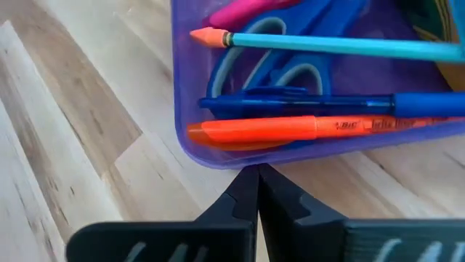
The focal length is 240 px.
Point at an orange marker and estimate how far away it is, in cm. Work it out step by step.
Location: (259, 130)
Edge pixels: (187, 134), (444, 121)
Size in the image = √((444 - 187)² + (134 - 121)²) = 257 px
Real size ≈ 11.8 cm
Depth = focal length · real size / size in the image = 240 · 11.8 / 257 = 11.0 cm
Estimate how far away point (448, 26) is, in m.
0.113
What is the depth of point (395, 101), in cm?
10.2
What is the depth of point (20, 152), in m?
0.194
